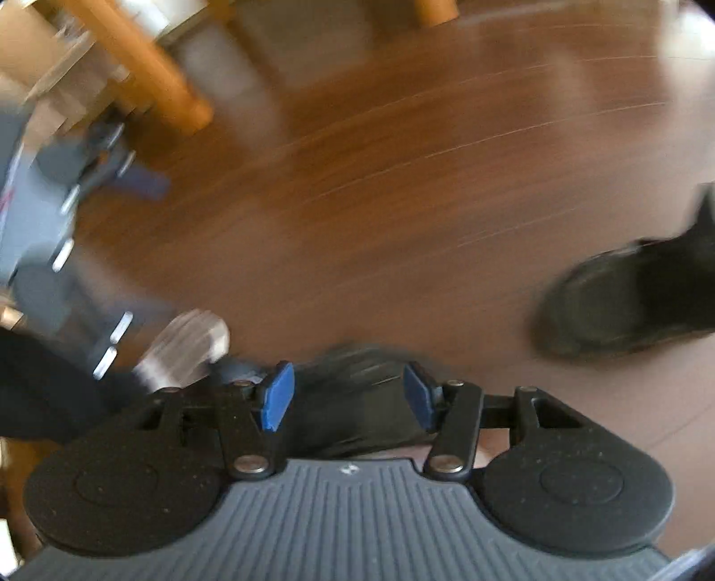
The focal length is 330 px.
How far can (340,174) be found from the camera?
591 mm

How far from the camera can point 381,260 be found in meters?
0.499

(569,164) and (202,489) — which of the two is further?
(569,164)

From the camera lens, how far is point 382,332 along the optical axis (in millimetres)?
462

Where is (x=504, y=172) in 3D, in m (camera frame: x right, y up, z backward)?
(0.251, 0.180, -0.467)

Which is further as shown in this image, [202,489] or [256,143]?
[256,143]

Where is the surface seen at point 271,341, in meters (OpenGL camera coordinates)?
(-0.125, -0.092, -0.525)

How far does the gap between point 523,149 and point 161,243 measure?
838 millimetres

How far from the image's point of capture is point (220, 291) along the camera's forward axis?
611 mm

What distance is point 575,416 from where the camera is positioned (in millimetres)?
65

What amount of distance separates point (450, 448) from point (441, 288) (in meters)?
0.405

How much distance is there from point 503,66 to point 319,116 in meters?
0.431

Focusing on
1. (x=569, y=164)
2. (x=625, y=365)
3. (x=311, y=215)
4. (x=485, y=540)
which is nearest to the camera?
(x=485, y=540)

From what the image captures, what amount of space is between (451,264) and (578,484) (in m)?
0.432

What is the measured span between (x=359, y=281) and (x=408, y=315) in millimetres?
94

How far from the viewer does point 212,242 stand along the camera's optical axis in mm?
667

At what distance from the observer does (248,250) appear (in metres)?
0.616

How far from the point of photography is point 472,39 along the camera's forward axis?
1.936ft

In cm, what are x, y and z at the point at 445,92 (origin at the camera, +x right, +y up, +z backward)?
(19.7, 38.9, -56.8)

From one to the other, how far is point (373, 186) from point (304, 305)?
9.24 inches

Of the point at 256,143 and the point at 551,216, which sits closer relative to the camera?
the point at 551,216

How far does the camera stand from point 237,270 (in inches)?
24.02

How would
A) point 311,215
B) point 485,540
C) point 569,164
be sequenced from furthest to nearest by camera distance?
1. point 311,215
2. point 569,164
3. point 485,540
